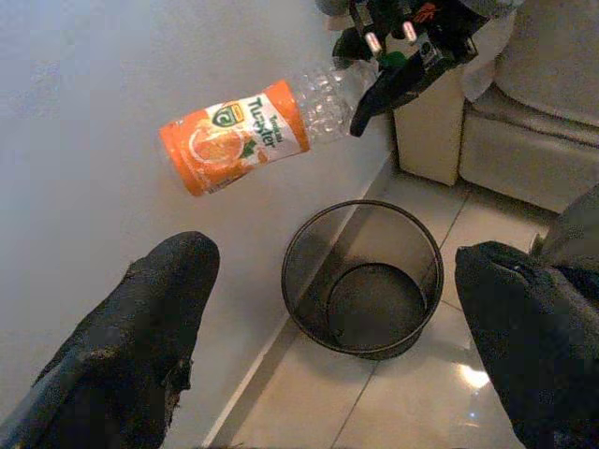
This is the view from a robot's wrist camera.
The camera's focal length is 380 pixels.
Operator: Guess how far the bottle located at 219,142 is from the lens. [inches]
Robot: That's 10 inches.
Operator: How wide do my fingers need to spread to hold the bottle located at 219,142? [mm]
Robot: My estimate is 48 millimeters.
